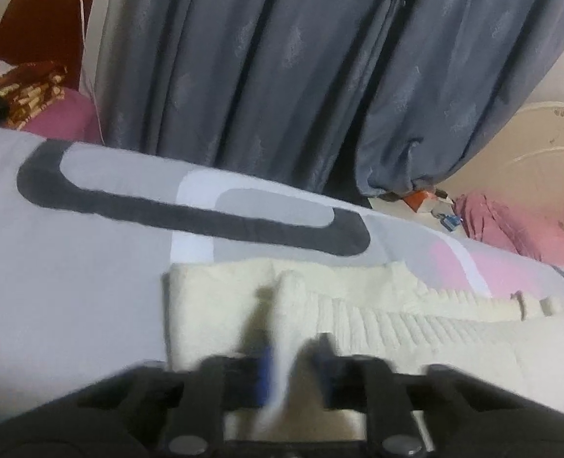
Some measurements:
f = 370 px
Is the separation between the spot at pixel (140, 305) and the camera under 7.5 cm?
no
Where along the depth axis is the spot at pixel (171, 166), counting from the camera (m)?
0.250 m
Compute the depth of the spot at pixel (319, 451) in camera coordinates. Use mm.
57 mm
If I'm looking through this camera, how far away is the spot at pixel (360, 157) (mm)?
1105 mm
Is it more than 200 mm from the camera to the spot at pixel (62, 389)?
no
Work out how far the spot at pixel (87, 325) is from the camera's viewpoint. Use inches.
5.4 in
